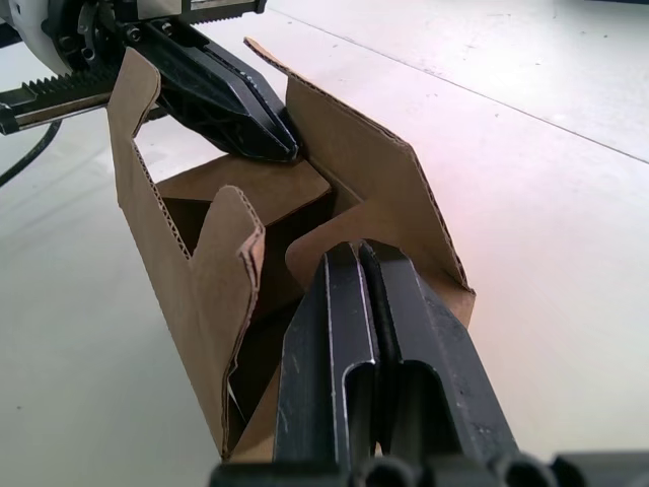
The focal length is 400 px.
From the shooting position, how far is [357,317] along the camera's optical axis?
0.066 meters

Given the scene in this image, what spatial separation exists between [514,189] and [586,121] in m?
0.081

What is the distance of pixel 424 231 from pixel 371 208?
1.8 centimetres

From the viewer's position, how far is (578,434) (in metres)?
0.124

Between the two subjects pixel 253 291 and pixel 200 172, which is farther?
pixel 200 172

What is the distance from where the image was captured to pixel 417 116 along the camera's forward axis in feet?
0.865

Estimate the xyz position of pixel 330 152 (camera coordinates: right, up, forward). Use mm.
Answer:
(2, 28, 129)

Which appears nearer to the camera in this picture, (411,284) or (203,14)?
(411,284)

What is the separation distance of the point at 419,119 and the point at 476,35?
0.139 meters

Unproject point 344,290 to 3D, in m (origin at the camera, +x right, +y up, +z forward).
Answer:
(0.004, -0.009, 0.071)

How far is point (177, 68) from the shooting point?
0.136 meters

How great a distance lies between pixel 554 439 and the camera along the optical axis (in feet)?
0.408

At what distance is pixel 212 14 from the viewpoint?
17.3cm

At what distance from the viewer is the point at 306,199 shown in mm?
127

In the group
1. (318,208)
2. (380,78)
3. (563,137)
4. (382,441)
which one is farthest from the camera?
(380,78)

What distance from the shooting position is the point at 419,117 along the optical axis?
0.864 ft

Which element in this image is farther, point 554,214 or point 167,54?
point 554,214

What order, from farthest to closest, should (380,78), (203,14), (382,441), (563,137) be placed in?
1. (380,78)
2. (563,137)
3. (203,14)
4. (382,441)

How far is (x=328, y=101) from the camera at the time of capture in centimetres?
12.0

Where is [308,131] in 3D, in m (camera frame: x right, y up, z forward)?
(-0.005, 0.036, 0.134)

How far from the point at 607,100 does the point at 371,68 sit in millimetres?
166

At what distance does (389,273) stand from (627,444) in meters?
0.111

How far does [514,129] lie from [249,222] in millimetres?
222
